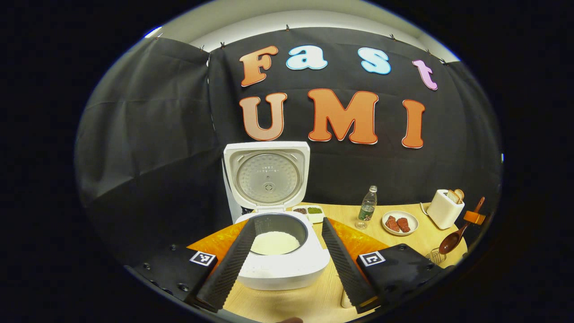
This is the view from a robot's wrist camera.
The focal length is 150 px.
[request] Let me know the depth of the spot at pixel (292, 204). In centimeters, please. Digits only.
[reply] 47.2
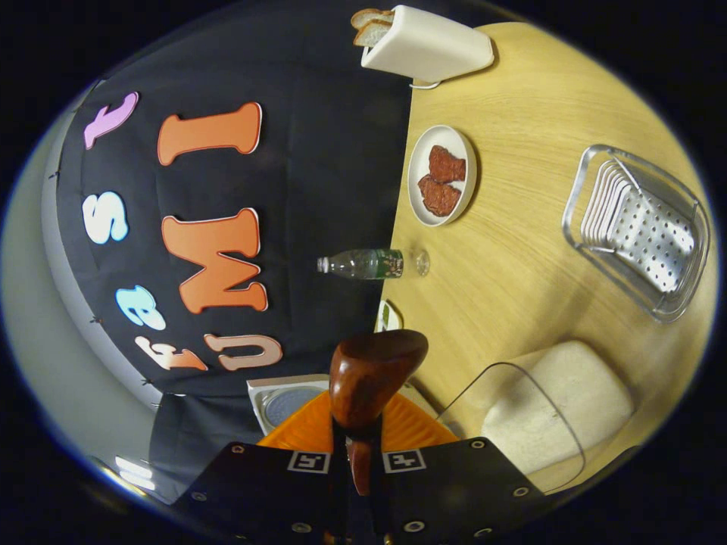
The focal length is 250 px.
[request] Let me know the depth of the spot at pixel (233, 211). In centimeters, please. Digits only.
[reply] 53.8
